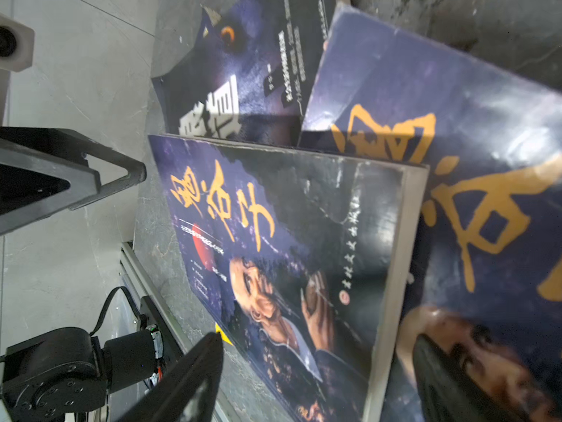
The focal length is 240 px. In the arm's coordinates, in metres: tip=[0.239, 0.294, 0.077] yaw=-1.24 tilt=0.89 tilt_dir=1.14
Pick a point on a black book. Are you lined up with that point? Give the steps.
Black book: at (294, 224)
Where the gripper would land if lowered straight down: (337, 331)
Gap right in the image ~ -0.017 m
Gap up in the image ~ 0.044 m
Image right, in the arm's axes = (cos(yaw), sin(yaw)) = (cos(-1.24), sin(-1.24)) = (0.325, -0.946)
Image up, in the arm's axes = (-sin(yaw), cos(yaw)) = (0.946, 0.325)
Move = gap right * image right + gap up * image up = -0.017 * (0.325, -0.946) + 0.044 * (0.946, 0.325) = (0.036, 0.030) m
Target = tip + move = (0.239, 0.294) + (0.036, 0.030) = (0.275, 0.324) m
Length of the move = sqrt(0.036**2 + 0.030**2) = 0.047 m
Lined up (within 0.02 m)? 0.047 >= 0.02, so no
